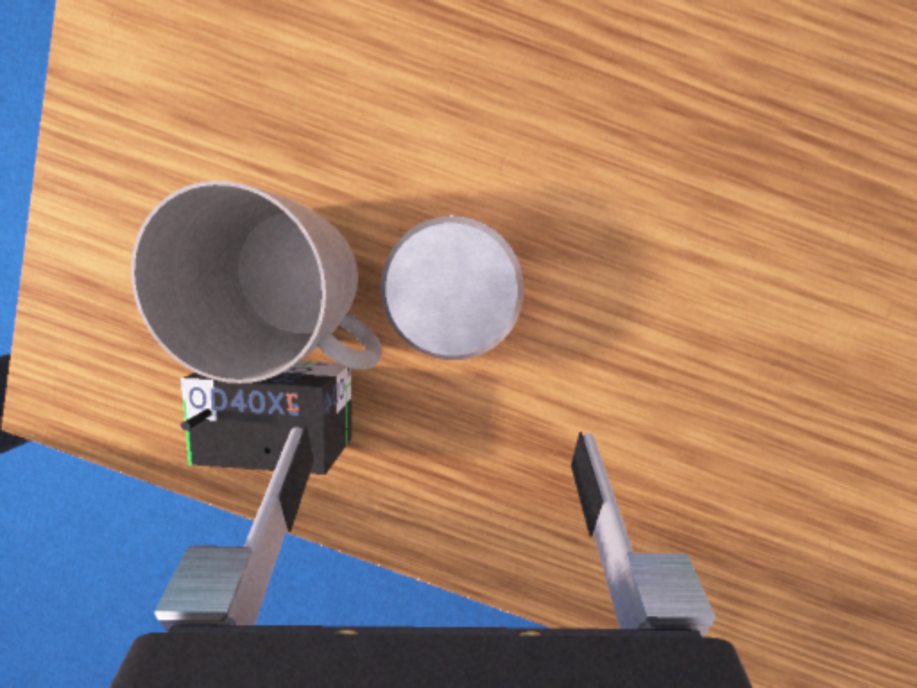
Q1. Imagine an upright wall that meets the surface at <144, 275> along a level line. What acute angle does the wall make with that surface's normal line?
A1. 88°

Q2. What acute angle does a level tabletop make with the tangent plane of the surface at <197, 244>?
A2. 84°

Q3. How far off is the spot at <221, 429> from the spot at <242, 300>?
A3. 8.6 cm

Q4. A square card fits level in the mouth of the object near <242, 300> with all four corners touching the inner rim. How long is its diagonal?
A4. 9.5 cm

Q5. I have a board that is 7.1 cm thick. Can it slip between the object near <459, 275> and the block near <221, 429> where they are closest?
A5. no

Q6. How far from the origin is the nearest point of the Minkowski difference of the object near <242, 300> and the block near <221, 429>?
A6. 1.2 cm

